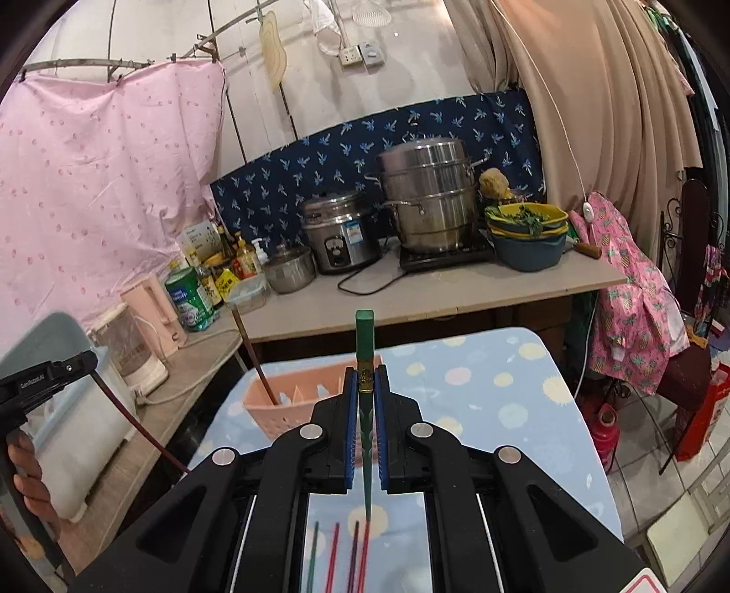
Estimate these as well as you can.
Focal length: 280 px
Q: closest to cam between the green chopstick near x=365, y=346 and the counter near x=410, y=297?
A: green chopstick
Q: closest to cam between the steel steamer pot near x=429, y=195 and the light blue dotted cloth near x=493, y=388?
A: light blue dotted cloth
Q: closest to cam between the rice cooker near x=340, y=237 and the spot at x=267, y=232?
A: rice cooker near x=340, y=237
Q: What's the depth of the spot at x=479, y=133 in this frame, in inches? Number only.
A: 35.0
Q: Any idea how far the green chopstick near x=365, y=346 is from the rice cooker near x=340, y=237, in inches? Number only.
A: 32.4
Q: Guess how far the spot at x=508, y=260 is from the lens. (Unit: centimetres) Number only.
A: 69.5
